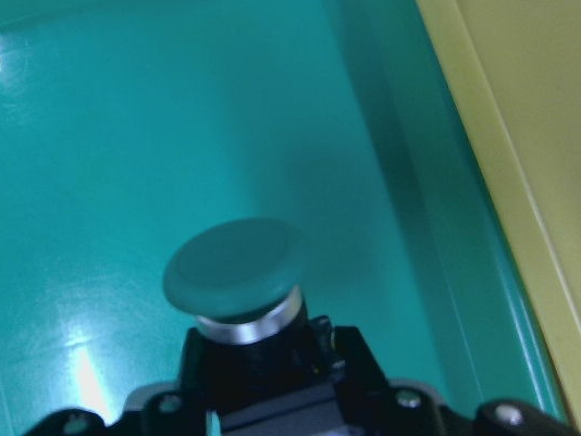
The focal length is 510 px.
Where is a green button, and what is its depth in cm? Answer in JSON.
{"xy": [238, 266], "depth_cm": 13.5}
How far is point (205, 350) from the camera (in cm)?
13.5
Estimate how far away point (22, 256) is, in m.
0.227
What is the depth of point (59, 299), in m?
0.224
